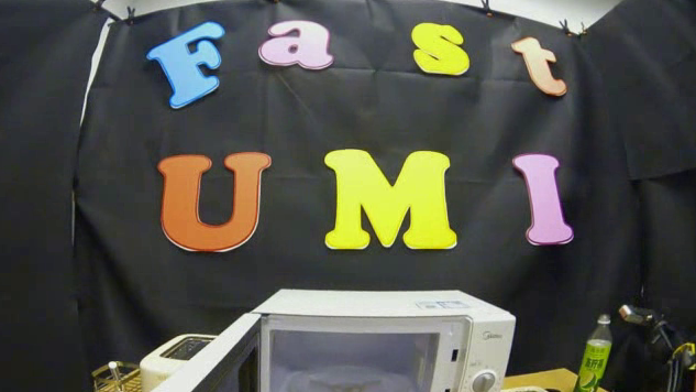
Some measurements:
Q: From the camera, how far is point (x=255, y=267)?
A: I'd say 827 mm.
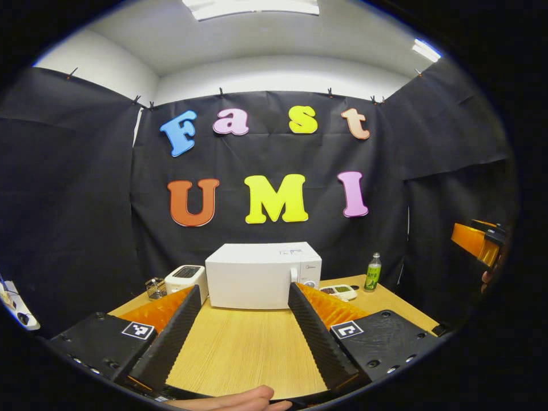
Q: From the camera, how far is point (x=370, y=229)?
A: I'd say 959 mm.
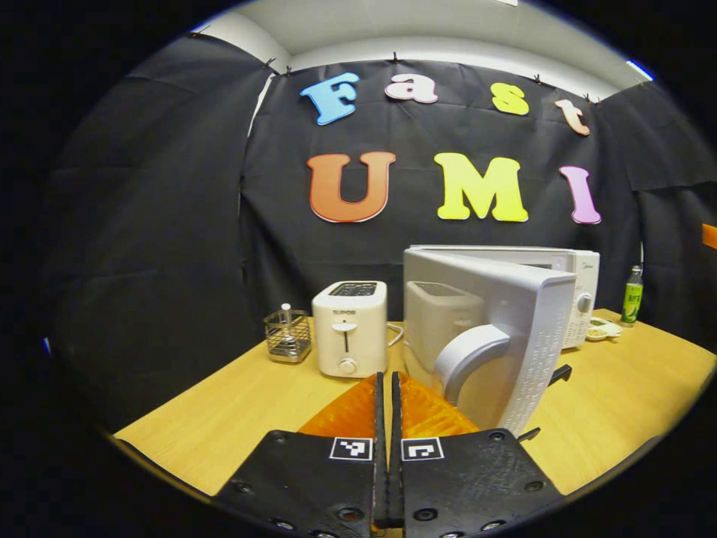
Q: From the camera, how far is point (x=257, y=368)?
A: I'd say 400 mm.
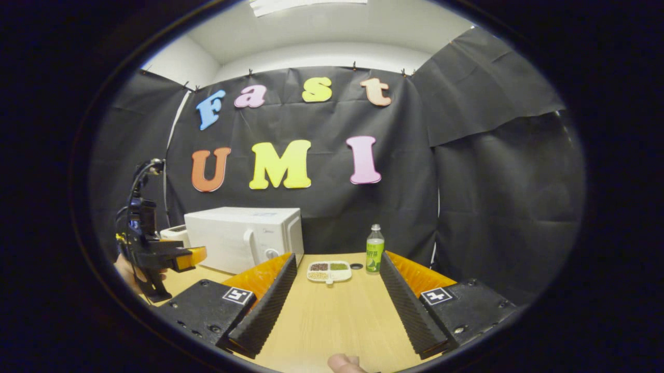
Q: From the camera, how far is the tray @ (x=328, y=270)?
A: I'd say 565 mm.
